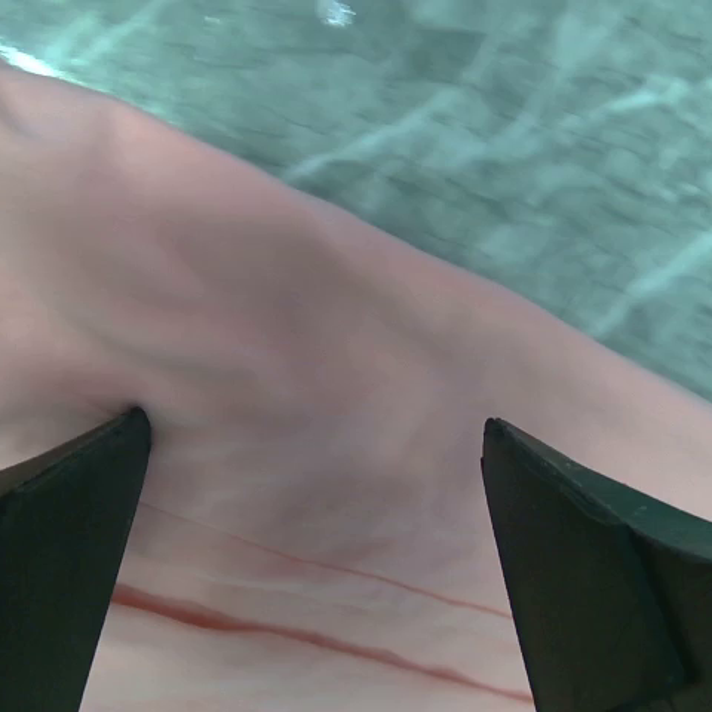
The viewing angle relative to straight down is 23 degrees.
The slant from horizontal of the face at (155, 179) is 30 degrees.
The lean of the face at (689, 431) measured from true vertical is 68 degrees.
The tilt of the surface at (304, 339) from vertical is 90 degrees.
